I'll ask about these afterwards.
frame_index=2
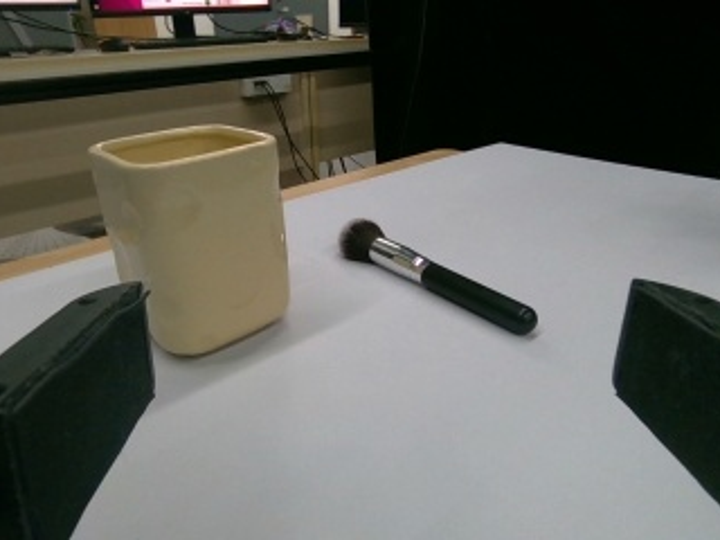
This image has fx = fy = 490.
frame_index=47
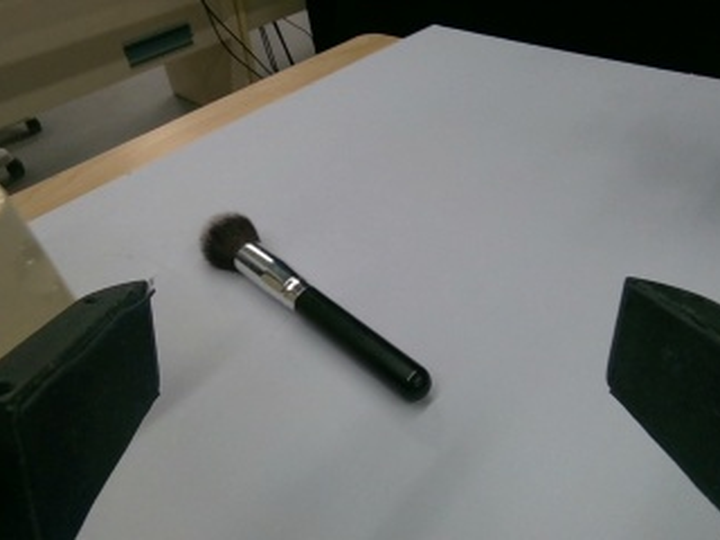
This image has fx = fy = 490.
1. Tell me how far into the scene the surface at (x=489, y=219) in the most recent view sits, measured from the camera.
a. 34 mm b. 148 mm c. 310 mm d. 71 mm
c. 310 mm
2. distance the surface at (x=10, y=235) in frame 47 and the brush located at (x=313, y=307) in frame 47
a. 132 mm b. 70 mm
a. 132 mm
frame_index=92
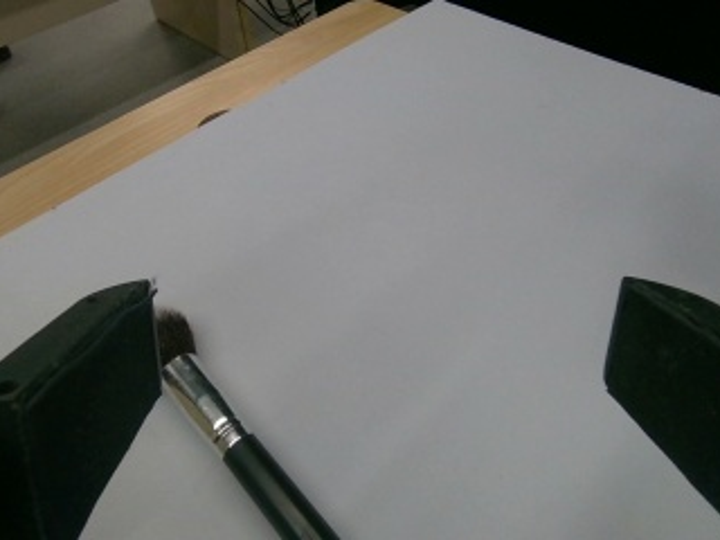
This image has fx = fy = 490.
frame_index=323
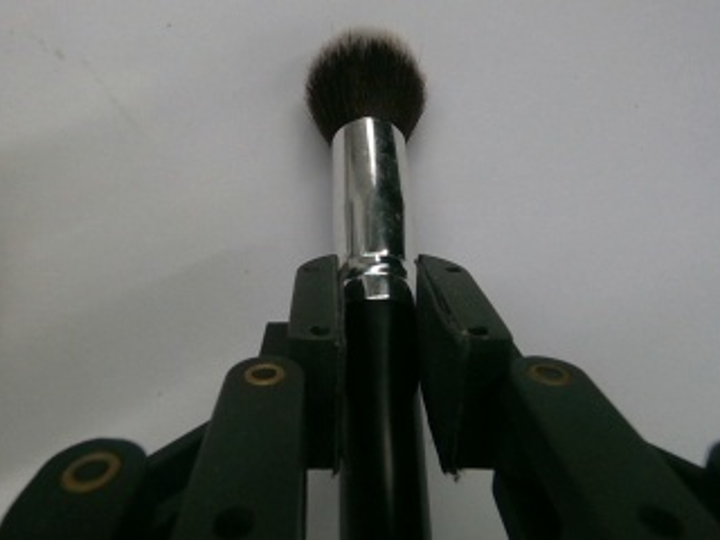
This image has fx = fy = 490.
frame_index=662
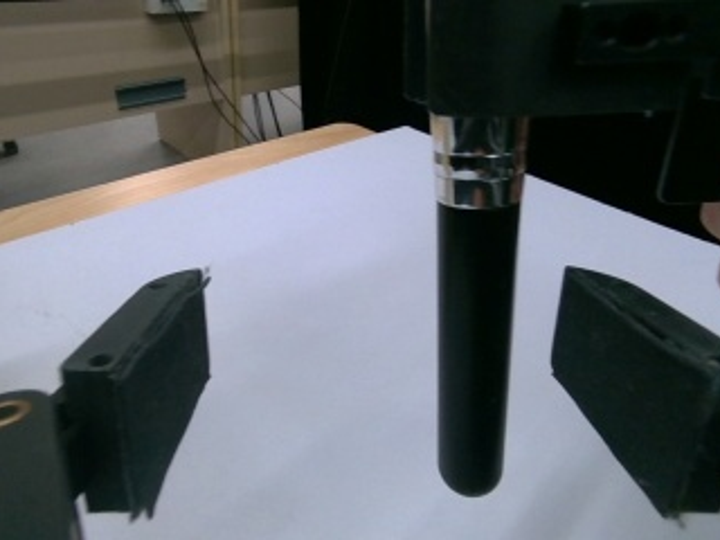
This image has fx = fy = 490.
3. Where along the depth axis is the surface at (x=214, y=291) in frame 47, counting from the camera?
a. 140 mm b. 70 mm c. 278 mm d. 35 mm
c. 278 mm
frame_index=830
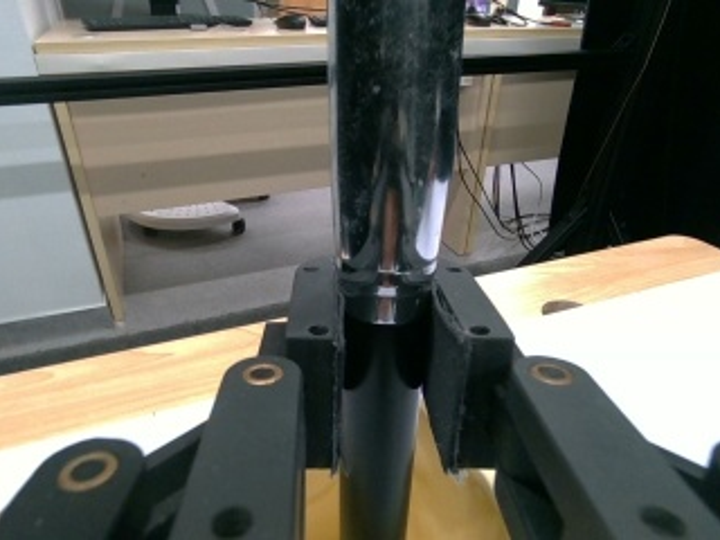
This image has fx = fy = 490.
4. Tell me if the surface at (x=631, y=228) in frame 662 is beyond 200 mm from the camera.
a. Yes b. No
a. Yes
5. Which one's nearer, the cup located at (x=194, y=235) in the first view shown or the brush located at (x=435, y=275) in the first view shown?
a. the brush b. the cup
b. the cup
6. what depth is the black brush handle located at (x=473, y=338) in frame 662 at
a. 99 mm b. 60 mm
a. 99 mm
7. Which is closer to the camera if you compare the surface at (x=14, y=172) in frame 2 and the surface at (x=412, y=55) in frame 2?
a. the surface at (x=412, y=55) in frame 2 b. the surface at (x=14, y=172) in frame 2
b. the surface at (x=14, y=172) in frame 2
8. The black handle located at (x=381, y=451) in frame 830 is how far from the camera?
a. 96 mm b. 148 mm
a. 96 mm
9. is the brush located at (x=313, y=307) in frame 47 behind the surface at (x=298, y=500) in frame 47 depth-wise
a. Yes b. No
a. Yes
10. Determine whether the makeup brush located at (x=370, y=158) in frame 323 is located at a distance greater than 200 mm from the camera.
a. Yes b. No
b. No
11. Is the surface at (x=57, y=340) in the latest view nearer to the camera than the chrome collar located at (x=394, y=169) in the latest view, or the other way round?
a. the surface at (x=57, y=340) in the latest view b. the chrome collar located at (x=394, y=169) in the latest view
b. the chrome collar located at (x=394, y=169) in the latest view
